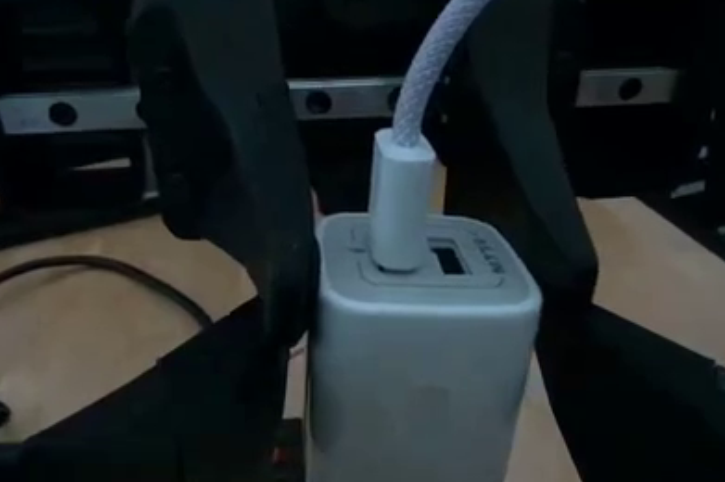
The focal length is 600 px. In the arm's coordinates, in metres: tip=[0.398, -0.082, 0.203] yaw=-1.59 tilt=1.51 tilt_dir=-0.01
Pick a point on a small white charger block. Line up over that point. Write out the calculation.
Small white charger block: at (419, 340)
Where the gripper would land: below the image
Error right in the image ≈ 0.001 m
Error up in the image ≈ -0.025 m (measured parallel to the ground, though from here the point appears above the landing spot)
Image right, in the arm's axes = (cos(yaw), sin(yaw)) = (cos(-1.59), sin(-1.59)) = (-0.019, -1.000)
Image up, in the arm's axes = (-sin(yaw), cos(yaw)) = (1.000, -0.019)
Move = error right · image right + error up · image up = 0.001 · (-0.019, -1.000) + (-0.025) · (1.000, -0.019) = (-0.025, -0.001) m
New position = tip + move = (0.398, -0.082) + (-0.025, -0.001) = (0.373, -0.083) m
Length of the move = √((-0.025)² + (-0.001)²) = 0.025 m
Lined up before the move (within 0.02 m)? 0.025 ≥ 0.02, so no
